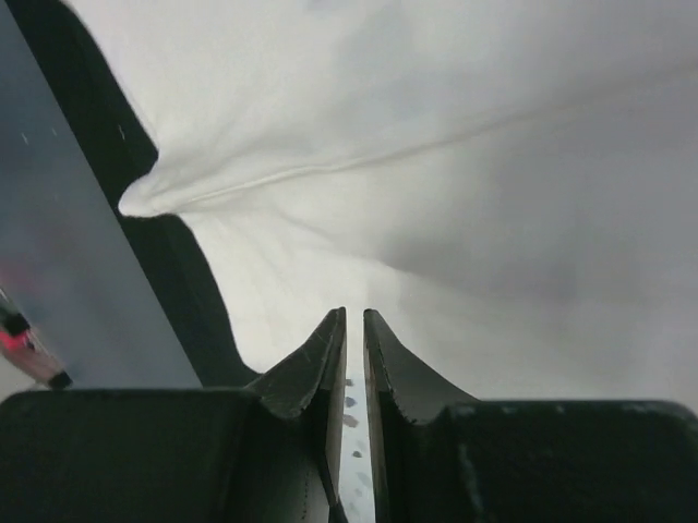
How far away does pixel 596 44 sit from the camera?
97 millimetres

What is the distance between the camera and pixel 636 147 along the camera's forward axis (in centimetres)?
10.3

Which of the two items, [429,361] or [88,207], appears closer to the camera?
[429,361]

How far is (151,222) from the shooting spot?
24.5cm

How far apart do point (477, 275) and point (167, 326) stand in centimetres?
25.5

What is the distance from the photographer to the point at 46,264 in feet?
1.26

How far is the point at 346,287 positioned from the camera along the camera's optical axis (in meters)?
0.18

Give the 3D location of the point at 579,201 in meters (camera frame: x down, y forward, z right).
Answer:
(-0.019, 0.117, 0.061)

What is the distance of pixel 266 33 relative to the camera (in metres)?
0.14

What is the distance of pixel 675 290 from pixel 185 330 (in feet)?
0.94

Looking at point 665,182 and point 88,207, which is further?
point 88,207

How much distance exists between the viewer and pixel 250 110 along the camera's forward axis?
15.8 cm

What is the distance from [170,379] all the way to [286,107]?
1.068ft

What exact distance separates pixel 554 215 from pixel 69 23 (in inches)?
8.51

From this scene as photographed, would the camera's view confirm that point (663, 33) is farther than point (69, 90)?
No

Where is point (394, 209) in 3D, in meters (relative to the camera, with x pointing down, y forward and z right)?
(-0.020, 0.150, 0.013)

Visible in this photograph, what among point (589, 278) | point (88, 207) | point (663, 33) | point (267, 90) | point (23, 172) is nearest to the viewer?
point (663, 33)

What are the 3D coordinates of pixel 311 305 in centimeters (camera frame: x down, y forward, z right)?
(1.7, 19.9, -2.1)

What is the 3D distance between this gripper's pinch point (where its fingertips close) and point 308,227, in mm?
44

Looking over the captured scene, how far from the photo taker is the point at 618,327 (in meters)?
0.13

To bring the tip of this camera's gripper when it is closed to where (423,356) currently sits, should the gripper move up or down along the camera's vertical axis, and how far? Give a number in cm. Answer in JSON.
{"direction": "down", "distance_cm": 2.0}

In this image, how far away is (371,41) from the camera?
0.406 feet

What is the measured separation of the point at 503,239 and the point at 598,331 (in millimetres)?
43

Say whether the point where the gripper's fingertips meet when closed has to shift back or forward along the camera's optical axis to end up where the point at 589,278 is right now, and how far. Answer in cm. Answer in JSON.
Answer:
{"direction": "back", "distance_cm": 2.1}

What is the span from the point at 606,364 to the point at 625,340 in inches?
0.50

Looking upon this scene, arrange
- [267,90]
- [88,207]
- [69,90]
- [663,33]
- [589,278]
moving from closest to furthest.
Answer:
[663,33], [589,278], [267,90], [69,90], [88,207]

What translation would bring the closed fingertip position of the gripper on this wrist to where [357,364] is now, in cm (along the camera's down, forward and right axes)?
(3.1, 7.0, 0.1)
